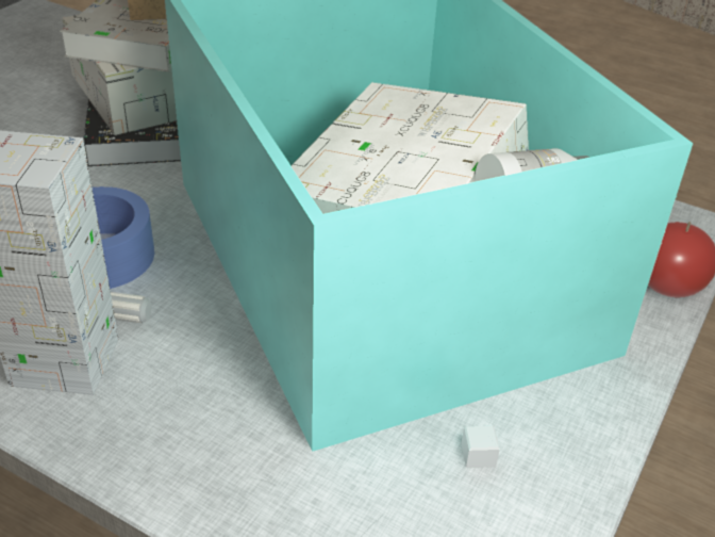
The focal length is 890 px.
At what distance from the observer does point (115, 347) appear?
2.555ft

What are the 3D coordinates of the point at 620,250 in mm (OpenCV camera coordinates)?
(208, -14, 701)

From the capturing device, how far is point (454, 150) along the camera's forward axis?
729 millimetres

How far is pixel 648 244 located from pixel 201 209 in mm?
443

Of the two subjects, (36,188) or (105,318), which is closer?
(36,188)

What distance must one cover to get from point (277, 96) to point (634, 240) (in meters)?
0.43

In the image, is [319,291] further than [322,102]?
No

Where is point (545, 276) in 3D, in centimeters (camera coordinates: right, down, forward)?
(14.5, 0.6, 68.2)

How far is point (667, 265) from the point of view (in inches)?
32.36

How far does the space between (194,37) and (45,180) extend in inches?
8.61

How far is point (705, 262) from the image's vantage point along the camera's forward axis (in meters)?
0.82

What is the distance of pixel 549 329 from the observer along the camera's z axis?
0.73m

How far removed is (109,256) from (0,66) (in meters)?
0.51

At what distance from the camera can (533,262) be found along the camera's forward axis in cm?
66.7

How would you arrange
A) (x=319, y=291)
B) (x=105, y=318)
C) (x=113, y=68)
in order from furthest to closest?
(x=113, y=68), (x=105, y=318), (x=319, y=291)

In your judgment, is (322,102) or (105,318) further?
(322,102)

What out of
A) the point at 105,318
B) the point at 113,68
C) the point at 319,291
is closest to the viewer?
the point at 319,291

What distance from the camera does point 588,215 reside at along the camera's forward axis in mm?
660

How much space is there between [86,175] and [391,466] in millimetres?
322

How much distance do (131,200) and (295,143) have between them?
0.689ft

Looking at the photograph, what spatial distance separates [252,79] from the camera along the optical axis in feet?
3.04

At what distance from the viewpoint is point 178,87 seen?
88.3cm

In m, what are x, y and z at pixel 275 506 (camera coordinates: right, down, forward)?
(-0.061, 0.176, 0.657)
